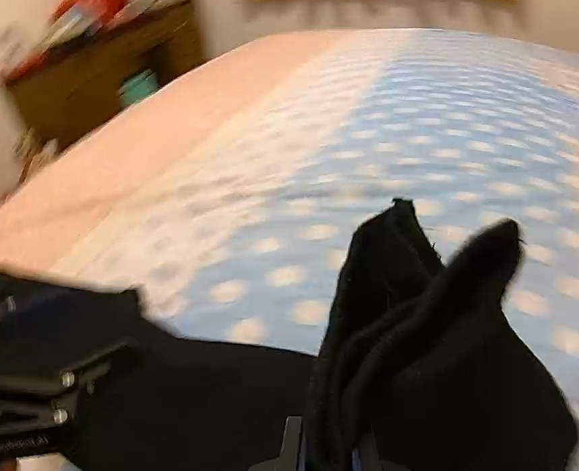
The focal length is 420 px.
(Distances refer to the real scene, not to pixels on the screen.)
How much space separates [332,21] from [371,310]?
2.34 meters

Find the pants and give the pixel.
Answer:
(420, 344)

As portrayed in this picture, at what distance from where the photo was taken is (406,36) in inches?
46.39

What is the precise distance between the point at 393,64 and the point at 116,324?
83.8 cm

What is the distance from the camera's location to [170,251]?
1.473ft

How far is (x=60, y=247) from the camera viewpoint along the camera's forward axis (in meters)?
0.51

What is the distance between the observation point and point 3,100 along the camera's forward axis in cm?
176.7

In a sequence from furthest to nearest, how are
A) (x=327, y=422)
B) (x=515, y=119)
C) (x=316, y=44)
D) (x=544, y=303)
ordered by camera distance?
(x=316, y=44)
(x=515, y=119)
(x=544, y=303)
(x=327, y=422)

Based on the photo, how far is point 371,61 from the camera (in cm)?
94.1

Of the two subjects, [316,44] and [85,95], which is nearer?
[316,44]

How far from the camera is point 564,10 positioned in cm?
149.9

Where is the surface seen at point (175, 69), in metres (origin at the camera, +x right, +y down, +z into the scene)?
(-0.670, -1.005, 2.267)

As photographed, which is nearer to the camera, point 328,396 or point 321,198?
point 328,396

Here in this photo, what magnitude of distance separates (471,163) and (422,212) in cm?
13.5

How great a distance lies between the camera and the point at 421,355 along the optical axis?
11.6 cm

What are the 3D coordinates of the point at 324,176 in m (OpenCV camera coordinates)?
(0.042, -0.074, 0.515)

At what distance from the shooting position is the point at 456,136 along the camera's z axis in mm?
561

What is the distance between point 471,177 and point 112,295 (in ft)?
1.38
